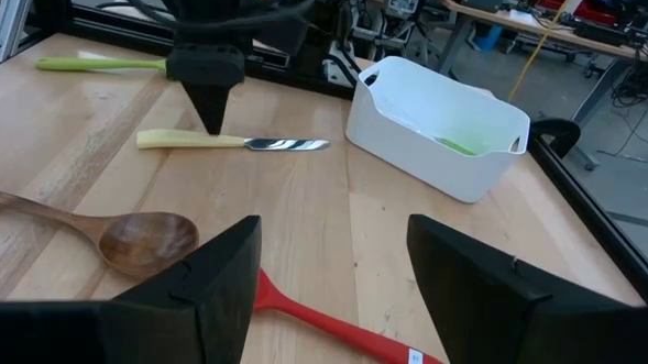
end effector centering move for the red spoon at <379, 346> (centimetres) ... right: 4 and down: 14
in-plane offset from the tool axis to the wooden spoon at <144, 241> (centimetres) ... left: 12 and down: 8
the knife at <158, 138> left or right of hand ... left
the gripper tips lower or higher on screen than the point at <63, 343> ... higher
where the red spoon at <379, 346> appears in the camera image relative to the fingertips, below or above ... below
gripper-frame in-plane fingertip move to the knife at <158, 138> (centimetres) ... left: 15 and down: 4
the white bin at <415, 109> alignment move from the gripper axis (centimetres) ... right: 15 and down: 4
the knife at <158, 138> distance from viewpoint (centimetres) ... 36
